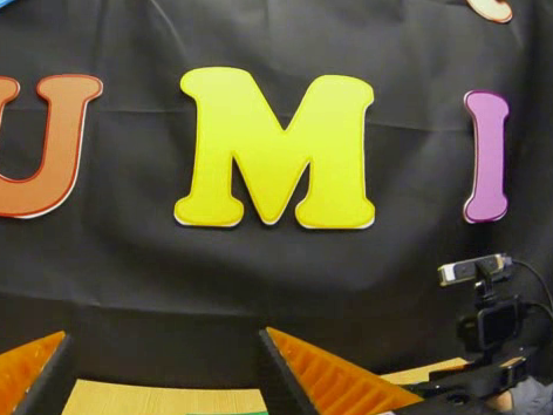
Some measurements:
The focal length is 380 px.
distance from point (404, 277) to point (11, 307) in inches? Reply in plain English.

It comes to 27.1in.

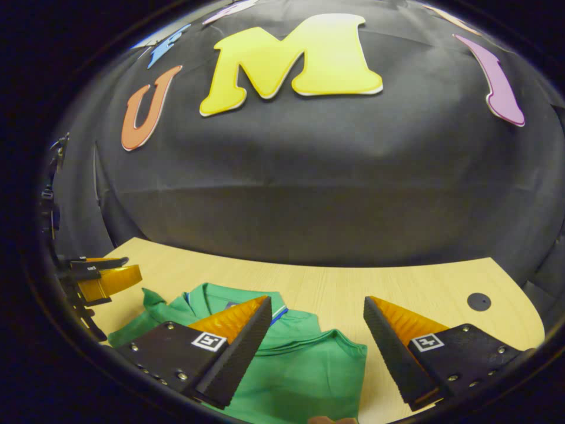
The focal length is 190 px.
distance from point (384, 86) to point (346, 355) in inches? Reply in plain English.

It comes to 17.5in.

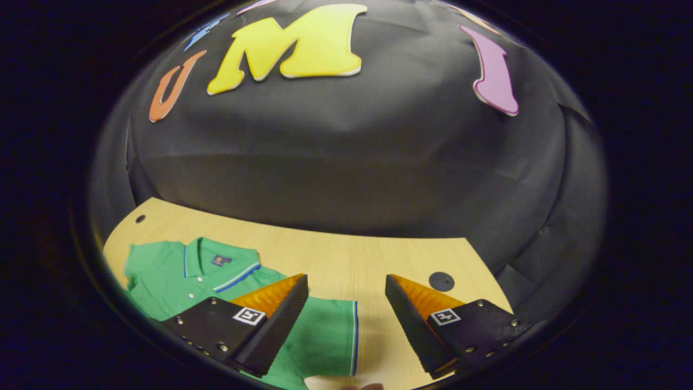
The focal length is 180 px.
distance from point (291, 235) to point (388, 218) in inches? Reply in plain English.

It comes to 8.1in.

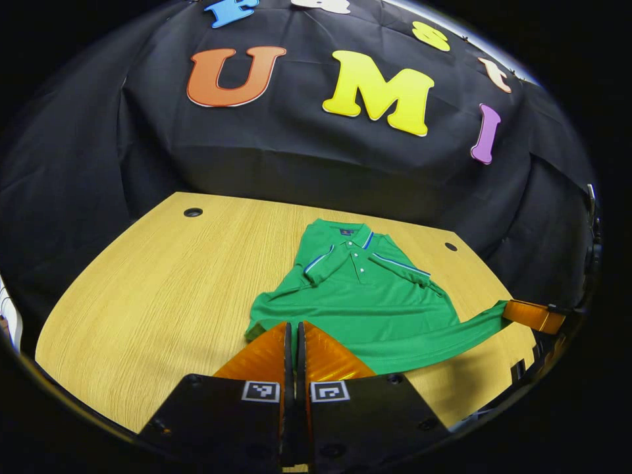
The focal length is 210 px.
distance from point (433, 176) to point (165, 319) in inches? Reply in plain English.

It comes to 31.8in.

